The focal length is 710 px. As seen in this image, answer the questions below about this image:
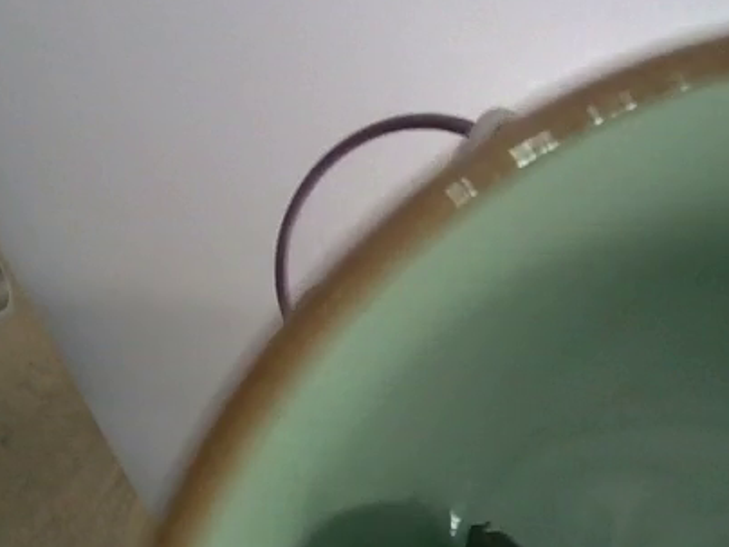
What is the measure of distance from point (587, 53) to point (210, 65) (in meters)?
0.356

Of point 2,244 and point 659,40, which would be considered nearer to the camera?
point 2,244

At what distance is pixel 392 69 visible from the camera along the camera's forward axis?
2.224 feet

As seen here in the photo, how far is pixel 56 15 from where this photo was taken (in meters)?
0.649

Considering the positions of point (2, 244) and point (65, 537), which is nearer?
point (65, 537)

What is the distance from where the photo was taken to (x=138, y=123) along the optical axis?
0.660m

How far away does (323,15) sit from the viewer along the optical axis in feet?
2.199

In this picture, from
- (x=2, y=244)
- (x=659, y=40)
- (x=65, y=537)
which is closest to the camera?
(x=65, y=537)

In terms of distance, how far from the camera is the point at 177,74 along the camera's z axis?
661mm

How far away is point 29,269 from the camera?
0.653 m

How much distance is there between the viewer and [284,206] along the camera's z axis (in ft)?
2.223

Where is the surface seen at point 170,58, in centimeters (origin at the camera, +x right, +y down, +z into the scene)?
(-18.0, -19.9, 66.0)

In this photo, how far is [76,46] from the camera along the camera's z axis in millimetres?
652

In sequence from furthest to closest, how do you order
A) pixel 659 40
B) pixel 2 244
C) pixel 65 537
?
pixel 659 40 > pixel 2 244 > pixel 65 537

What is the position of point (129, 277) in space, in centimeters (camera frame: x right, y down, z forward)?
(-22.4, 0.4, 66.5)

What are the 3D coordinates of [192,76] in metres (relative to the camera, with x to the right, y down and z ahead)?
(-0.161, -0.182, 0.663)

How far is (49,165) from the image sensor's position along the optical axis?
653 millimetres

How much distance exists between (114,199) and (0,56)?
164 millimetres

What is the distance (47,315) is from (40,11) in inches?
10.99

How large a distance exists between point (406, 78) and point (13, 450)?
0.465 metres

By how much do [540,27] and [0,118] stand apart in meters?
0.511

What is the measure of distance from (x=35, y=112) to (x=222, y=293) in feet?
0.787
